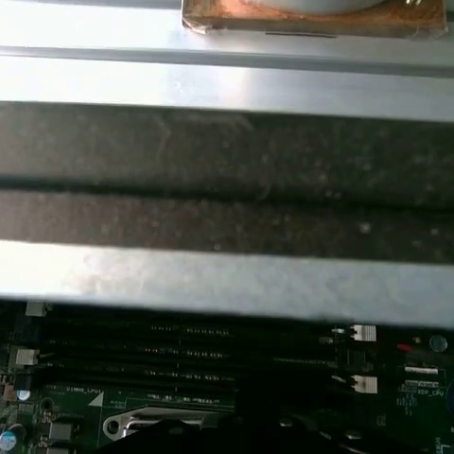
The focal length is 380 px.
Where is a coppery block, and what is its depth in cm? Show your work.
Position in the image: (313, 18)
Opposite edges: (182, 18), (445, 18)
Size in pixels = 445 - 182 = 263 px
Actual size ≈ 15.7 cm
Distance from the camera = focal length * actual size / size in pixels = 380 * 15.7 / 263 = 22.7 cm
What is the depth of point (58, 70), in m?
0.23
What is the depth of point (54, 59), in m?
0.23
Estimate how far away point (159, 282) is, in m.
0.03
